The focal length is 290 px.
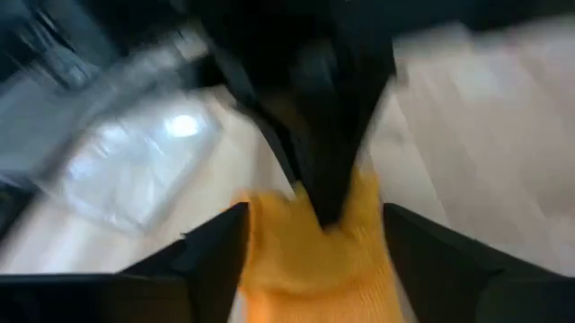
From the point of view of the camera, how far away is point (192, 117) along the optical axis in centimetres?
36.7

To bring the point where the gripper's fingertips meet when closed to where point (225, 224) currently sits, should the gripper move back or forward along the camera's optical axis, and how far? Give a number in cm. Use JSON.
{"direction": "back", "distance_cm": 2.6}

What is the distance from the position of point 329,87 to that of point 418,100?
0.159 meters

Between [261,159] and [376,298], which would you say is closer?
[376,298]

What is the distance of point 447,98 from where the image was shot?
0.226 metres

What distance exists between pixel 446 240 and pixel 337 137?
63mm

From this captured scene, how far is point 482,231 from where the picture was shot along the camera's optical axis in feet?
0.512

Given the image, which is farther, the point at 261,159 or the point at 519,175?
the point at 261,159

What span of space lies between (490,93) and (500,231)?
0.370 ft

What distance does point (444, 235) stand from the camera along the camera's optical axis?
0.252ft

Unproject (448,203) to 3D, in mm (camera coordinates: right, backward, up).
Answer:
(95, -173, -23)

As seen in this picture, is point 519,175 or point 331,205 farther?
point 519,175

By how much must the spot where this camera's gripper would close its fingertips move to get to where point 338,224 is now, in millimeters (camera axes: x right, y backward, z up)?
(14, -36, -11)

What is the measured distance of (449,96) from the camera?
8.92 inches

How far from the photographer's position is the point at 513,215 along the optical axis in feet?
0.508

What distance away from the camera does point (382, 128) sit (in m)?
0.232

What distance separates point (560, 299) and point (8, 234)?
48.3 centimetres

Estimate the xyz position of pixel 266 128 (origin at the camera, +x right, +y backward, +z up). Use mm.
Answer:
(-12, -144, 17)

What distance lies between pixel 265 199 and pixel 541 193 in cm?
15.0

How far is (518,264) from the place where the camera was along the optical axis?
0.062 meters

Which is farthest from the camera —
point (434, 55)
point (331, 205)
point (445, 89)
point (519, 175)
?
point (434, 55)

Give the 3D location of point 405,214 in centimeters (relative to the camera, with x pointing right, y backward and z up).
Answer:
(3.7, -9.2, -1.6)

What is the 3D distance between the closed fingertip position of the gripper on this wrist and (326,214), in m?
0.032

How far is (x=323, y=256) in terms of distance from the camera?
0.144 meters

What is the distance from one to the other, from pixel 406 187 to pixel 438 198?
2.1 cm

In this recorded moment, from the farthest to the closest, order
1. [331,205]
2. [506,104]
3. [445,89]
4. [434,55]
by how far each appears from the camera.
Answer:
1. [434,55]
2. [445,89]
3. [506,104]
4. [331,205]

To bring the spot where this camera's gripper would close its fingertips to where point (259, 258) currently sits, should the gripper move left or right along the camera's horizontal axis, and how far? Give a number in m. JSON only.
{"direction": "left", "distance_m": 0.025}
